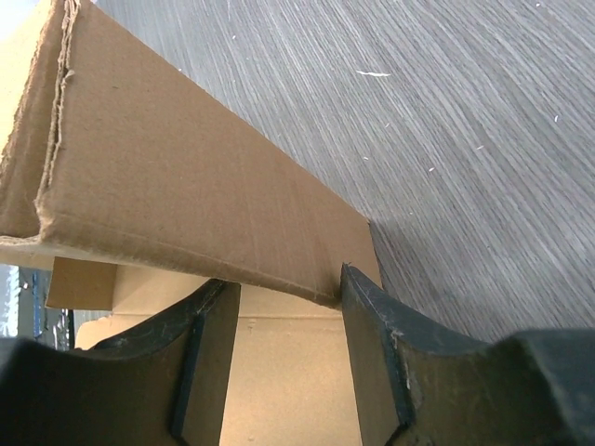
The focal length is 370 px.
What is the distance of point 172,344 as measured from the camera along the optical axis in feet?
0.238

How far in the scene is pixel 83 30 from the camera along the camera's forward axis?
0.083 metres

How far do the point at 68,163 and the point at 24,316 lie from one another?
473 mm

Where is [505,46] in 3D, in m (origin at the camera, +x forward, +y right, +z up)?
(0.202, 0.119, 0.101)

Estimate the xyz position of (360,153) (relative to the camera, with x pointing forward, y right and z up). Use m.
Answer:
(0.237, 0.044, 0.048)

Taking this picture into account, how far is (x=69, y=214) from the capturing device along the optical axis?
0.068 metres

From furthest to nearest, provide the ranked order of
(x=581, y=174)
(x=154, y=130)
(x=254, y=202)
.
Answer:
(x=581, y=174), (x=254, y=202), (x=154, y=130)

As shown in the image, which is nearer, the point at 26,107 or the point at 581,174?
the point at 26,107

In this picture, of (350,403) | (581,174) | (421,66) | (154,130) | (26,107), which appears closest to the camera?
(26,107)

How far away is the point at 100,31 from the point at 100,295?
278 mm

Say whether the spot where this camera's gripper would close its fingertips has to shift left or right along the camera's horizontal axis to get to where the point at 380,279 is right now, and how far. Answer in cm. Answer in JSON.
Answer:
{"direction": "right", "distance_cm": 5.3}

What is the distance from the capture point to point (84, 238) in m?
0.070

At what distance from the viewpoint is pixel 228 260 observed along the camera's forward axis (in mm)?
101

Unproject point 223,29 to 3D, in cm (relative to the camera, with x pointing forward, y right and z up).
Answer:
(34.9, -6.6, 19.1)

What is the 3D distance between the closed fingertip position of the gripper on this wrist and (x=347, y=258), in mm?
36

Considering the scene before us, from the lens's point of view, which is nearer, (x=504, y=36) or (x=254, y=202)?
(x=254, y=202)

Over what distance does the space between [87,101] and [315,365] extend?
18.8cm

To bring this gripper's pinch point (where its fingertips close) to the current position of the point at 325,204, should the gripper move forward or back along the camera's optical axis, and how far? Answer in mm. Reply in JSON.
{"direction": "forward", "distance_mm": 20}

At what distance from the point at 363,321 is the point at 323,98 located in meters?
0.202

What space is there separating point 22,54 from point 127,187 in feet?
0.127

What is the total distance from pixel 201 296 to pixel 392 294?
130mm

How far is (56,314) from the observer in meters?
0.401

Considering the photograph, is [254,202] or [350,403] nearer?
[254,202]

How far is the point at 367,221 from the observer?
220 millimetres

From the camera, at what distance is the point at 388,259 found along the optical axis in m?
0.212

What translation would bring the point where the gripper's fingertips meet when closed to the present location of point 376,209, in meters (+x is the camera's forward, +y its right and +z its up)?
(0.073, 0.053, 0.029)

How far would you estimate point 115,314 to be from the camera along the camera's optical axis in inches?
12.82
